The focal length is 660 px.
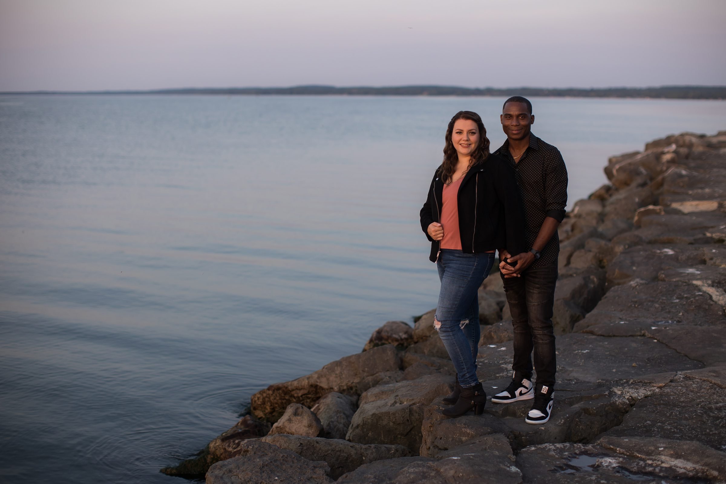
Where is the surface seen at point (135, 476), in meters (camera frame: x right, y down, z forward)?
(-1.88, 1.94, 5.49)

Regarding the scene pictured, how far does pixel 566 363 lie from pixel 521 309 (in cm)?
126

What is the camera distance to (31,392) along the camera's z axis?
705cm

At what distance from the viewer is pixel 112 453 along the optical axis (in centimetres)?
588

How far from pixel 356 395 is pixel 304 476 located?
245 cm

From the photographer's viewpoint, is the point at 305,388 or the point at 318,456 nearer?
the point at 318,456

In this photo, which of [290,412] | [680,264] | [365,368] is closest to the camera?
[290,412]

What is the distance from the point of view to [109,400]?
6.91 meters

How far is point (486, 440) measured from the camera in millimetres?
3676

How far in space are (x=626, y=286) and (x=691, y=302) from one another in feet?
2.75

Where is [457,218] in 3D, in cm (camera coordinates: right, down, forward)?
(54, -14, 380)

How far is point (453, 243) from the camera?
3.83 meters

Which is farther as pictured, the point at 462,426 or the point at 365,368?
the point at 365,368

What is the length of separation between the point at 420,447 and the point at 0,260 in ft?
33.5

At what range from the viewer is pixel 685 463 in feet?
10.8

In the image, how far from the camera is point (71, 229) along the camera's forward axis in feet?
46.9

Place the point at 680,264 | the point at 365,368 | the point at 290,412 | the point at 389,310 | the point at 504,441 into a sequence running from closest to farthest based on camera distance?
the point at 504,441, the point at 290,412, the point at 365,368, the point at 680,264, the point at 389,310

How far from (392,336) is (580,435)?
3.93 metres

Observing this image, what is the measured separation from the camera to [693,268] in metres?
7.38

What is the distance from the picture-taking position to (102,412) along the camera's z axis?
664 cm

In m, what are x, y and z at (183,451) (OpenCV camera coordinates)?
(-1.60, 1.87, 5.93)

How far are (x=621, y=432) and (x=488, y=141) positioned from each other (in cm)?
187

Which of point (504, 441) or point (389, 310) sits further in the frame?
point (389, 310)
